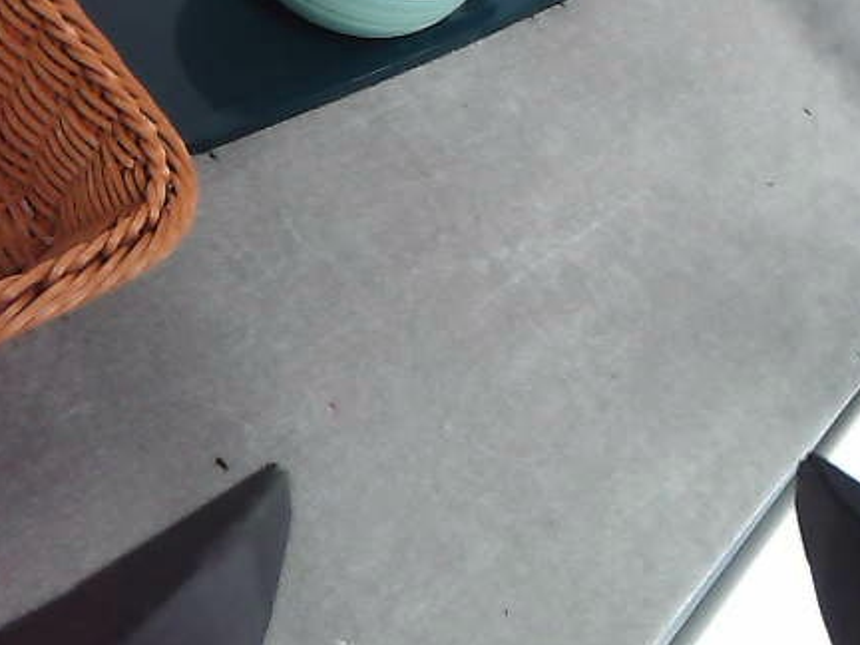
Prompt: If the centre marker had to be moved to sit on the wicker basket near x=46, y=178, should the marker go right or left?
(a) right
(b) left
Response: b

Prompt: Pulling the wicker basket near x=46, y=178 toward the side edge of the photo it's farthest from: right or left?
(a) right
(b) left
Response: a

